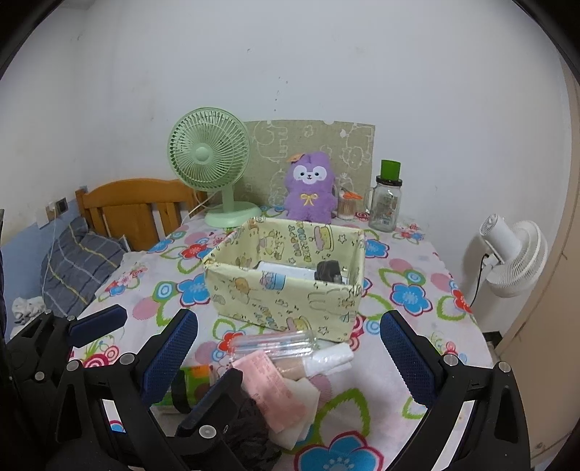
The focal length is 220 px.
Q: Tell me the distance between the point at (349, 326) and the point at (220, 303).
(1) 35.3 cm (2) 12.1 cm (3) 24.7 cm (4) 17.3 cm
A: (4) 17.3 cm
Q: Which is the far one, the point at (199, 216) or the point at (220, 303)?
(1) the point at (220, 303) (2) the point at (199, 216)
A: (2) the point at (199, 216)
Q: Which object, the point at (339, 95) or the point at (425, 330), has more distance to the camera?
(1) the point at (425, 330) (2) the point at (339, 95)
A: (2) the point at (339, 95)
Q: The point at (199, 345) is less than 50 cm from camera, true?
(1) Yes (2) No
A: (1) Yes
